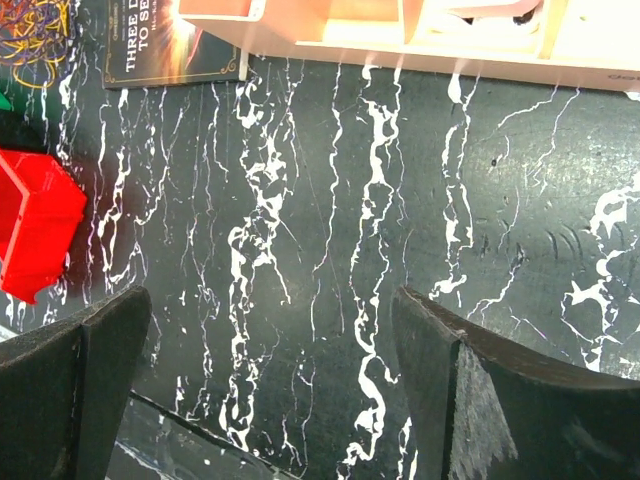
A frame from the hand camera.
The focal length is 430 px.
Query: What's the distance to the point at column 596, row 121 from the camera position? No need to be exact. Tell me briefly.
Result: 27 centimetres.
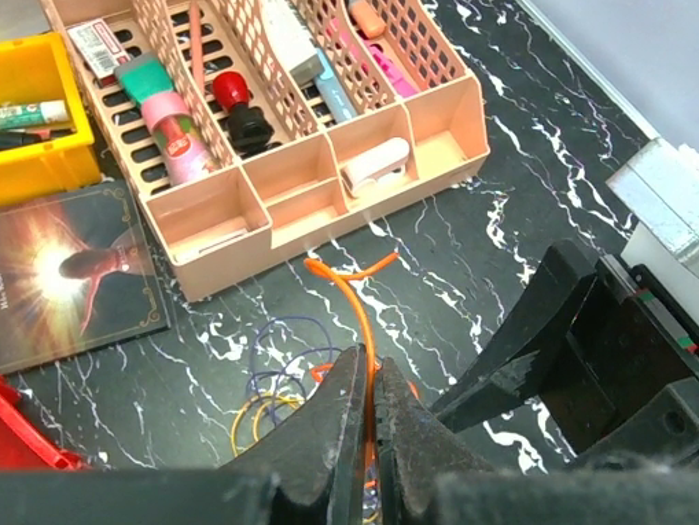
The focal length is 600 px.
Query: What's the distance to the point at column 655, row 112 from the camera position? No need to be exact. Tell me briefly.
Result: 71 centimetres.
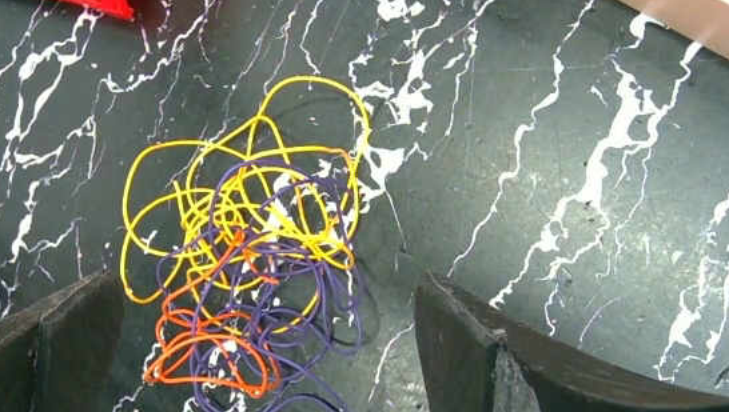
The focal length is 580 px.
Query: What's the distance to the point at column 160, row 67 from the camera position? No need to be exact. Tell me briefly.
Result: 35 centimetres.
